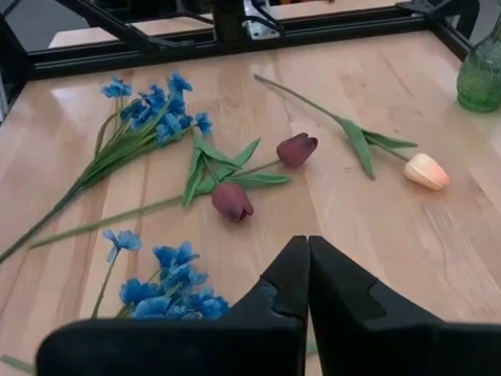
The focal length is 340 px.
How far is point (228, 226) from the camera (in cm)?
35.6
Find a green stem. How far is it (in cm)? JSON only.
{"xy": [261, 78], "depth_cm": 53.4}
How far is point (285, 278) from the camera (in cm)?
7.3
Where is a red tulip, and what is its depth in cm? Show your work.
Location: (295, 147)
Endpoints: (282, 162), (308, 136)
Size in pixels = √((308 − 282)² + (162 − 136)²) = 37 px
Physical size ≈ 4.2 cm
Distance = focal length × physical size / size in pixels = 340 × 4.2 / 37 = 38.6 cm
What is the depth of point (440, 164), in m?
0.398
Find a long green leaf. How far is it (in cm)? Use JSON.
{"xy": [352, 130], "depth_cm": 42.2}
